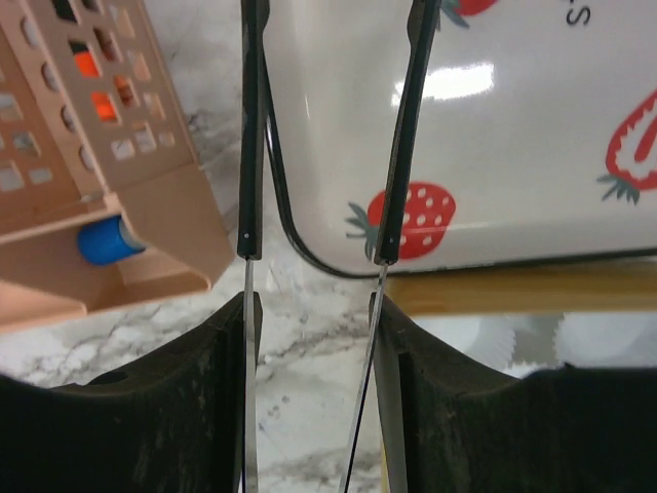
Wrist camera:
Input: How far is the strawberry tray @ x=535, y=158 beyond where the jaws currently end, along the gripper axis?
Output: About 10.0 cm.
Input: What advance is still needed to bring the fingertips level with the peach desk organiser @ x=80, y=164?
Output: About 11.6 cm.
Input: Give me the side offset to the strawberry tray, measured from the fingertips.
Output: Right 11.9 cm.
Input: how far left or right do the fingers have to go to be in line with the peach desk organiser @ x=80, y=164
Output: Left 14.7 cm.
